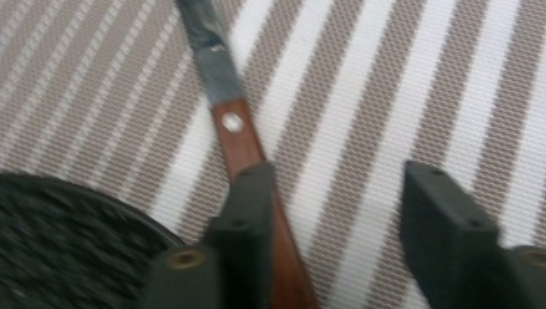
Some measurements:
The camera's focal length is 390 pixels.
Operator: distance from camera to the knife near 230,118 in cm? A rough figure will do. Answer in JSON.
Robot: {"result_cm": 14}
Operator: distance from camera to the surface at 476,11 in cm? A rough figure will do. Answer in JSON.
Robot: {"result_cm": 15}
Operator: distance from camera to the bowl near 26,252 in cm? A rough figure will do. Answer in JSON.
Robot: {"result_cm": 12}
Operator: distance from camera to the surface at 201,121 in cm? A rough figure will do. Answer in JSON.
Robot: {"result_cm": 15}
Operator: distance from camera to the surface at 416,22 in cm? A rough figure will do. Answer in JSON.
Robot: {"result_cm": 15}
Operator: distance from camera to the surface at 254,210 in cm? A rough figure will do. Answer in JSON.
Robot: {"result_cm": 8}
